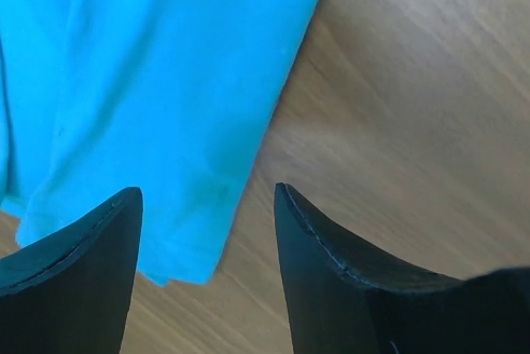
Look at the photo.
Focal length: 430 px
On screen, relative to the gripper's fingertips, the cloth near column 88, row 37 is higher.
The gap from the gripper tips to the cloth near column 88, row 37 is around 8.7 centimetres.
